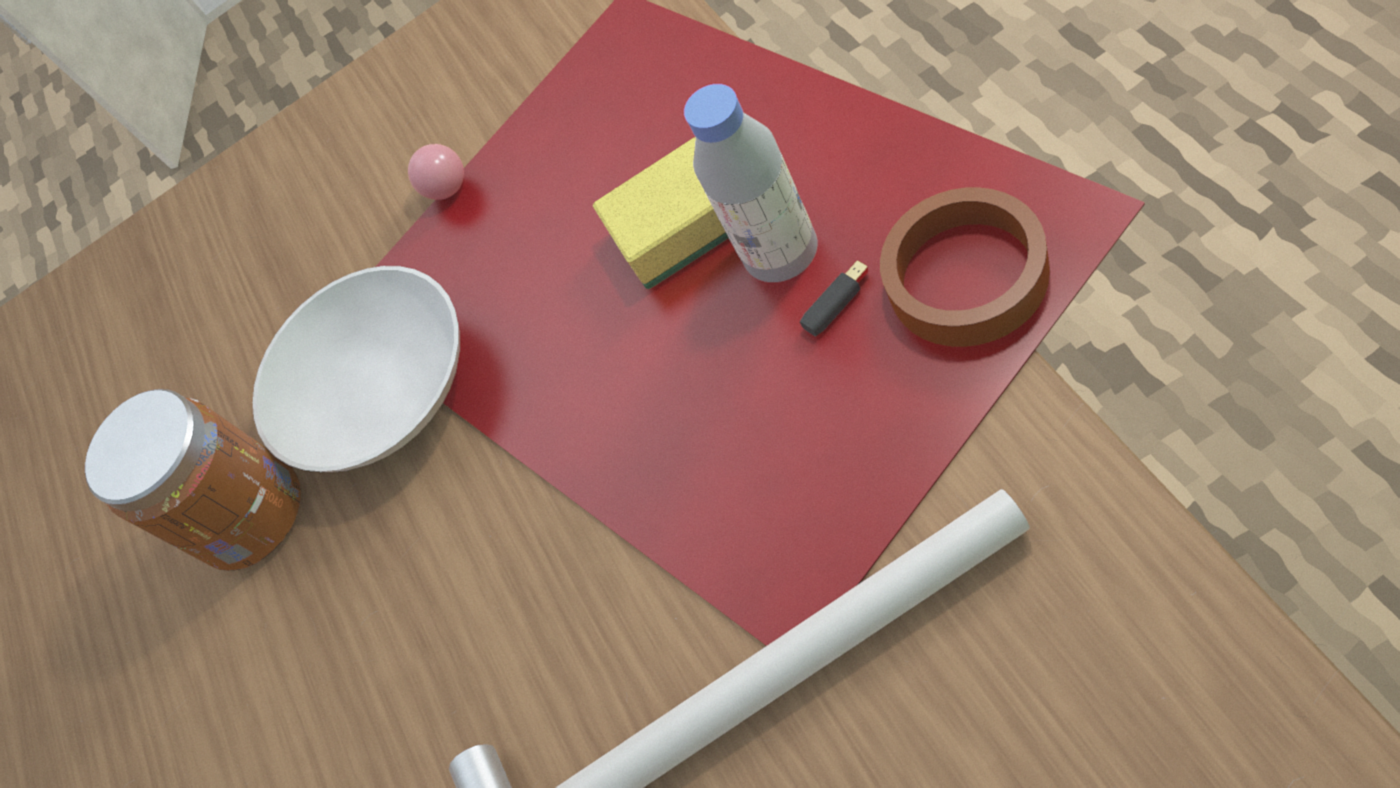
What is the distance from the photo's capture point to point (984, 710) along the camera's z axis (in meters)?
0.620

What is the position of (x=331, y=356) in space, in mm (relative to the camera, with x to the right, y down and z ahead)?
(-258, -26, 868)

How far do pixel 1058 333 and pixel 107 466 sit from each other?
1102 millimetres

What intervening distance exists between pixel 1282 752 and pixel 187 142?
2161 mm

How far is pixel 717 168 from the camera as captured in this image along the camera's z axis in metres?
0.696

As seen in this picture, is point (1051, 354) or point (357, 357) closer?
point (357, 357)

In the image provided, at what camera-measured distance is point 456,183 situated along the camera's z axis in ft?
2.945

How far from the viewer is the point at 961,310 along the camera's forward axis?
70.1 cm

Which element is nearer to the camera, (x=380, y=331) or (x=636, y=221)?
(x=636, y=221)

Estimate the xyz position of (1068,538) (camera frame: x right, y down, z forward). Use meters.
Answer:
(0.192, 0.075, 0.647)

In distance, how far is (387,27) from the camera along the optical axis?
7.288 ft

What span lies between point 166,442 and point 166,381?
210 millimetres

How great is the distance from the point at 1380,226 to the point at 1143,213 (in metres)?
0.261

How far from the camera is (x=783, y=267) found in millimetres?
770

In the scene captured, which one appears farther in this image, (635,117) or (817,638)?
(635,117)

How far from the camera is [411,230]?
0.913 meters

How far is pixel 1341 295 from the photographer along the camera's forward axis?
1.410 meters
